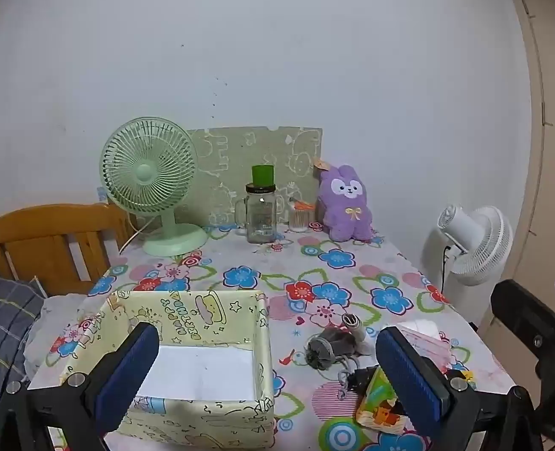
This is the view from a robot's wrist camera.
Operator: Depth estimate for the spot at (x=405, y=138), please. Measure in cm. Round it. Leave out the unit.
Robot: 75
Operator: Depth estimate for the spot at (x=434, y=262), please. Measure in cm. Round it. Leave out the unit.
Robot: 93
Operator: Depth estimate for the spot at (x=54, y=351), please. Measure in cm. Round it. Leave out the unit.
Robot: 26
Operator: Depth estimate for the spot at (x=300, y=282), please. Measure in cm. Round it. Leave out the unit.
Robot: 49
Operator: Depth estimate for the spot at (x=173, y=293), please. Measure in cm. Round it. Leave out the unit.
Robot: 29
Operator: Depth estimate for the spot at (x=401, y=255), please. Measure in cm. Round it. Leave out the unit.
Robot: 60
